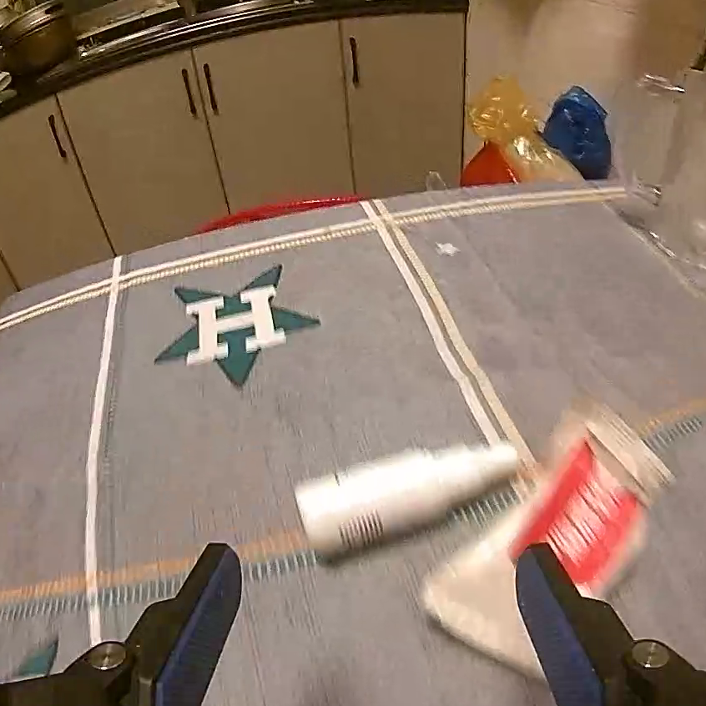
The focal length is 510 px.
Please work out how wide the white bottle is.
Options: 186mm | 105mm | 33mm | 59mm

33mm

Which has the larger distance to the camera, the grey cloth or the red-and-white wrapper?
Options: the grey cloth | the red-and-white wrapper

the grey cloth

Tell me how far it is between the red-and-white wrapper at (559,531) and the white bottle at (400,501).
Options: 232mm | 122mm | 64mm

64mm

